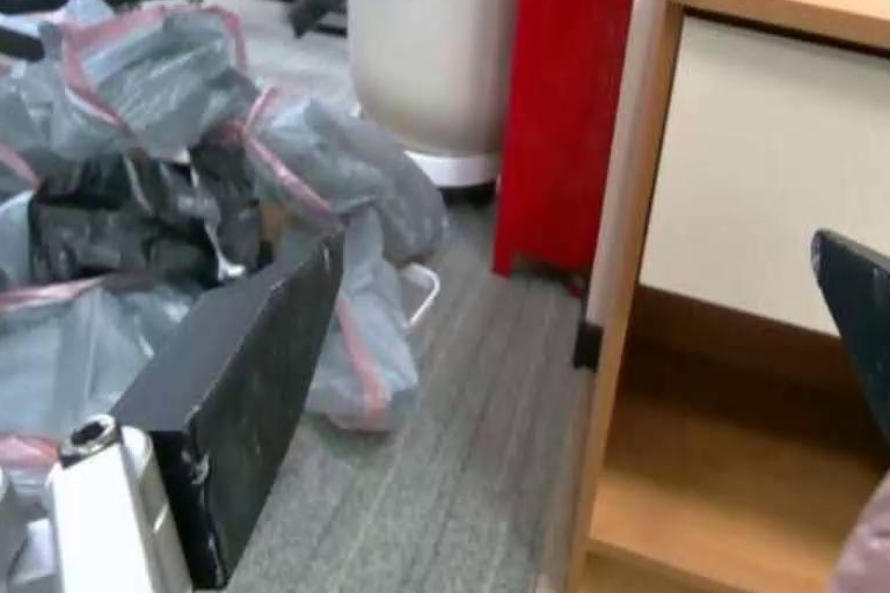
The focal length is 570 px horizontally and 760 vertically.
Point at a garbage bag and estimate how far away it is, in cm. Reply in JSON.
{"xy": [321, 160], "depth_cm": 72.8}
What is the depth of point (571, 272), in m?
0.983
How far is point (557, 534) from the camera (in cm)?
58.7
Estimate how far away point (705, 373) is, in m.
0.716
